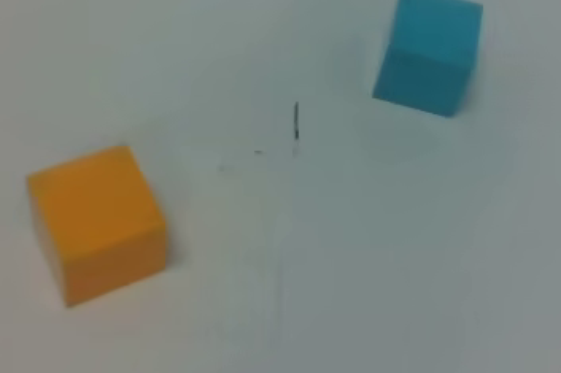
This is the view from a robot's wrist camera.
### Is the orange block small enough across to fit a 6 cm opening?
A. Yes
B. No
A

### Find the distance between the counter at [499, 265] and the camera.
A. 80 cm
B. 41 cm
B

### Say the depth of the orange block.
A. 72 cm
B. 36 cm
B

